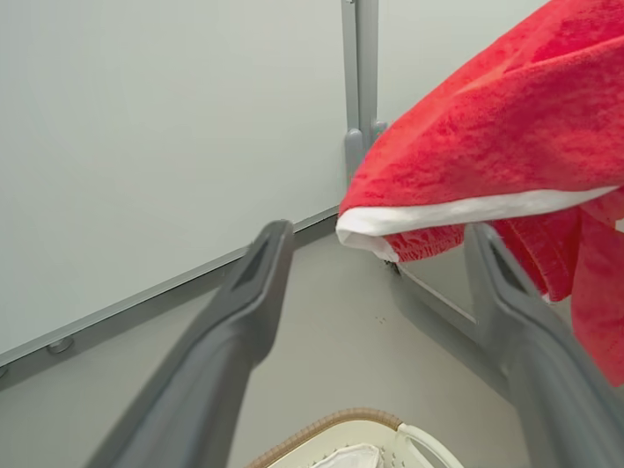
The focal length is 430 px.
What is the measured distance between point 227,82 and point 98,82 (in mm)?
183

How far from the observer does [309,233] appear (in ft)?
3.314

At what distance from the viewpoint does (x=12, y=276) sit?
0.665 meters

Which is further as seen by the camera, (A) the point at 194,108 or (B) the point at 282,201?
(B) the point at 282,201

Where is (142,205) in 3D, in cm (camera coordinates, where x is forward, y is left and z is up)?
(72.2, 26.8, 4.5)

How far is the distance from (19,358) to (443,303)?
68.6 centimetres

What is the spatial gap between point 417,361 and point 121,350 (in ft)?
1.680

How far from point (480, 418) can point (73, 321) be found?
66.9 centimetres

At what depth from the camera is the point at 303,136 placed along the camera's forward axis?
82.3 cm

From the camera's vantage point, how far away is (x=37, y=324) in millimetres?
716

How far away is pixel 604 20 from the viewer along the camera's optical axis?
0.516 ft

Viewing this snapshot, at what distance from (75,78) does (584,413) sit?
2.231 feet

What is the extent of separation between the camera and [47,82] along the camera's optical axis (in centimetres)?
58.3

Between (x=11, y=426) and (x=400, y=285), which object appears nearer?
(x=11, y=426)

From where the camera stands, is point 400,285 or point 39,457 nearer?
point 39,457

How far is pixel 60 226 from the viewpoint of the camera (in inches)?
26.35

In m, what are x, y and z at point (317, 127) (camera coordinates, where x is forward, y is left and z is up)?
(0.831, -0.013, 0.203)

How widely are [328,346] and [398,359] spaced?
12.2cm

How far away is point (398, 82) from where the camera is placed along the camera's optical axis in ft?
2.911

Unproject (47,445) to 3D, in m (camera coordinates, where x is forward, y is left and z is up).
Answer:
(0.643, 0.381, -0.307)

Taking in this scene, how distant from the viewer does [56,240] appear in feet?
2.217
